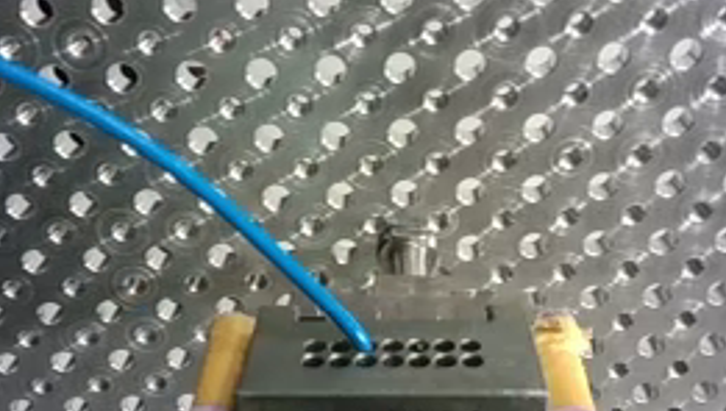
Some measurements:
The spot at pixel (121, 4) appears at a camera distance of 23.6 cm.
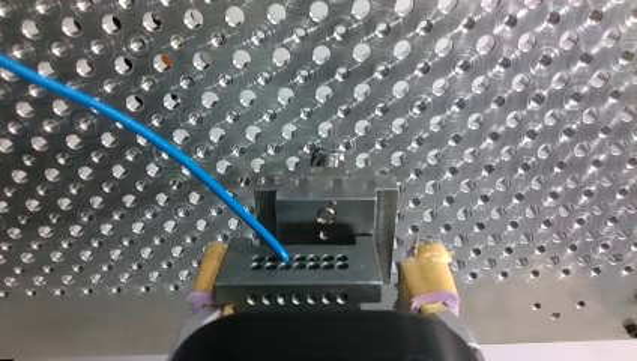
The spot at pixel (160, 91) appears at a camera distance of 23.5 cm.
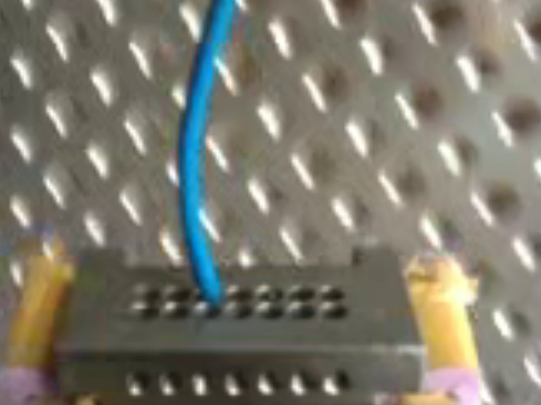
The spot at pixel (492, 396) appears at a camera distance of 24.2 cm.
